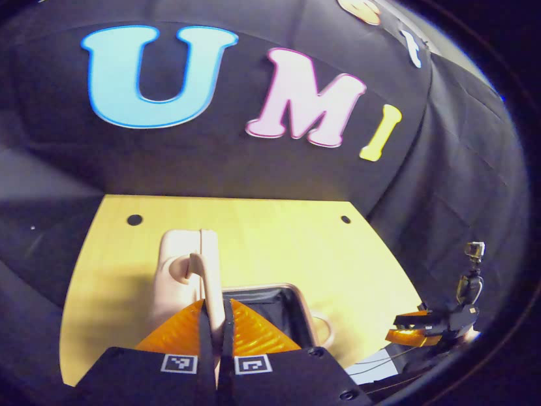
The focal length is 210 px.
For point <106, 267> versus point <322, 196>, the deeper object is point <322, 196>.
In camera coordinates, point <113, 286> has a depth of 38.6 cm.
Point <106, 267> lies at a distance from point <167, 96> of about 54.6 cm.
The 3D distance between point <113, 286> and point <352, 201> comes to 107.0 cm.
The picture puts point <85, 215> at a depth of 56.1 cm.
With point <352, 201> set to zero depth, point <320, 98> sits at -48.9 cm.
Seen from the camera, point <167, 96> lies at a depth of 38.8 cm.
